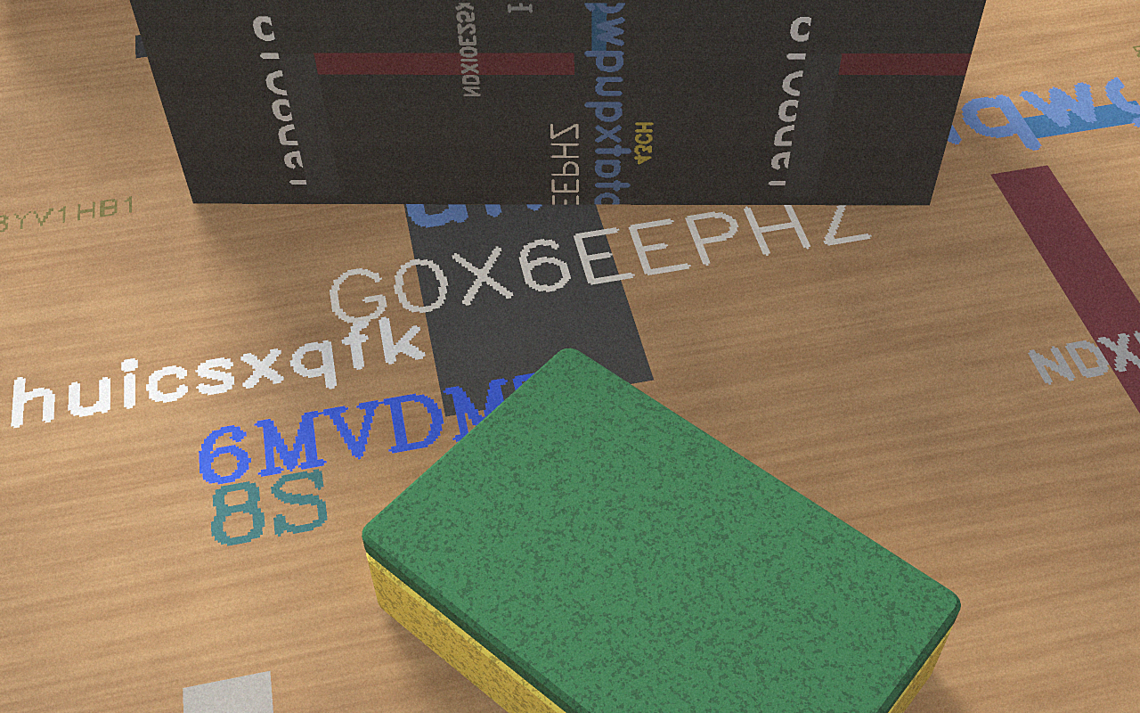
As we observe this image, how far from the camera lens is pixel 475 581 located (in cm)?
23.9

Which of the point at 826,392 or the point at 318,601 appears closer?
the point at 318,601

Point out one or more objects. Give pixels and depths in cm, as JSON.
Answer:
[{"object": "sponge", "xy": [644, 568], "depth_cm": 24.1}]

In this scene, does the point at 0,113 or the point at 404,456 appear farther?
the point at 0,113

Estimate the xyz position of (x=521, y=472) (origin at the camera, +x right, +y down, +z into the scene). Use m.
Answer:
(-0.009, 0.023, 0.255)

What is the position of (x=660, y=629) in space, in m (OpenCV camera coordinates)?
(0.016, 0.048, 0.233)

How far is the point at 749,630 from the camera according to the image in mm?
233

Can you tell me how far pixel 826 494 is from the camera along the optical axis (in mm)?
284

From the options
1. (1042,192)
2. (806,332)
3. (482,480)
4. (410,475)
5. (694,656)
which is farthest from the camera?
(1042,192)

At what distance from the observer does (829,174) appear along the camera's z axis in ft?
1.090

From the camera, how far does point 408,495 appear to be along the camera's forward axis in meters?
0.252

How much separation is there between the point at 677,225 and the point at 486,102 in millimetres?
59

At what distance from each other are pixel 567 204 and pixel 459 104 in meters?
0.042

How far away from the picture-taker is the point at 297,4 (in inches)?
11.62

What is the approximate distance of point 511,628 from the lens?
0.233 metres

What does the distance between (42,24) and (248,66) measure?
12.4 centimetres

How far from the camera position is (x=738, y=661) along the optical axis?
0.751 feet

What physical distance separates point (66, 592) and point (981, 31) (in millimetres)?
293
